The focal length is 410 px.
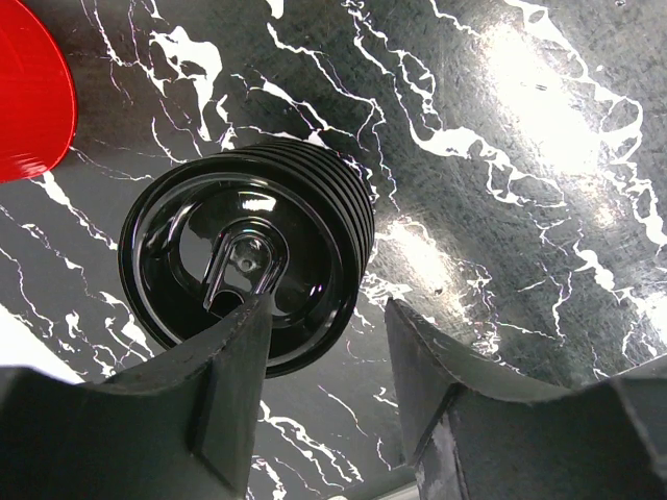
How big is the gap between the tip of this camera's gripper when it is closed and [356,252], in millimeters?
23

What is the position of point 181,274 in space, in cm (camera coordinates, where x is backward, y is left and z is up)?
(-17.2, 6.5, -0.9)

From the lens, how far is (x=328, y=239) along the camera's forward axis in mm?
145

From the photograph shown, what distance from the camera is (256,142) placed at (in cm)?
22.2

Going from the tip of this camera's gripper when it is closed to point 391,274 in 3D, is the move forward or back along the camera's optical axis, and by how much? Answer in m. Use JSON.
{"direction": "forward", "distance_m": 0.091}

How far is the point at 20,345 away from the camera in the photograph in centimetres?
31.0

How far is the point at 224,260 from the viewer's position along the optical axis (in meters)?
0.164

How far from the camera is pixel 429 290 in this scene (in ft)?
0.789

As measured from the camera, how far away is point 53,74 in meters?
0.211

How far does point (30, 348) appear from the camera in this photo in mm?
310

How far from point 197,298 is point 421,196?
0.126 m

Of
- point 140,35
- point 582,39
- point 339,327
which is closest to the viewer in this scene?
point 339,327

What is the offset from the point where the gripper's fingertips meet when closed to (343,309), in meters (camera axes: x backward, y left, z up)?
(-0.005, -0.005, -0.002)

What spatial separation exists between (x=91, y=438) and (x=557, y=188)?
222 millimetres

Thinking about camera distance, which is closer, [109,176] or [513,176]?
[513,176]

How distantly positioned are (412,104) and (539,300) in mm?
132

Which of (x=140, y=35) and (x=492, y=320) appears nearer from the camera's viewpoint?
(x=140, y=35)

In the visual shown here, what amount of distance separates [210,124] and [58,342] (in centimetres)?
21.2

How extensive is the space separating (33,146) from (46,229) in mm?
74

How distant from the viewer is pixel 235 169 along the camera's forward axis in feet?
0.455

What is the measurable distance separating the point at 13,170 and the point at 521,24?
0.866ft

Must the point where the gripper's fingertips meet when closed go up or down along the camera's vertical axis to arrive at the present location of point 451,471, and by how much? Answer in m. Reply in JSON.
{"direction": "down", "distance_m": 0.019}

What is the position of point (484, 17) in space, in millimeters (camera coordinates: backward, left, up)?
(-184, -68, 108)

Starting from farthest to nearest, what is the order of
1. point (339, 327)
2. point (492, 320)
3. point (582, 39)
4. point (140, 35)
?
point (492, 320) > point (140, 35) > point (582, 39) > point (339, 327)

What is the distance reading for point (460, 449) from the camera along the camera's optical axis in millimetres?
65

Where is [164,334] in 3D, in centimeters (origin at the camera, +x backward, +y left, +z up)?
(-16.0, 6.8, -3.2)

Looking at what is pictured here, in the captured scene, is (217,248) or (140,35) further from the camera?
(140,35)
